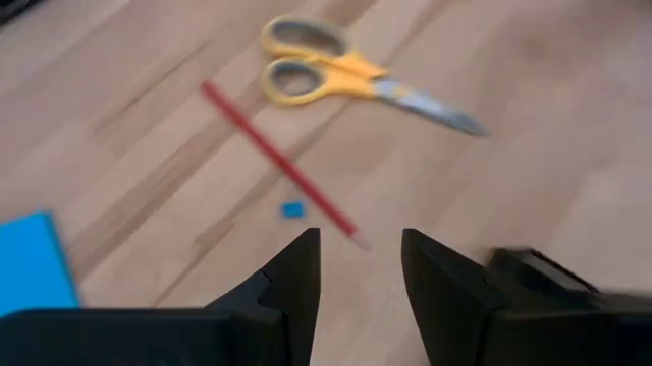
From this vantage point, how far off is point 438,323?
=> 7.8 centimeters
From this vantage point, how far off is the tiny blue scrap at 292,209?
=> 23.5 centimeters
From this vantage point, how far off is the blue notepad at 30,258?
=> 20.4 centimeters
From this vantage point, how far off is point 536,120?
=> 27.7 centimeters
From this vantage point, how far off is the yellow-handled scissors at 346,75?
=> 25.7 centimeters
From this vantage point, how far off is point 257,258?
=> 22.7 centimeters
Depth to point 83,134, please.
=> 23.2 centimeters
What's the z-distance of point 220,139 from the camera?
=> 24.2 centimeters
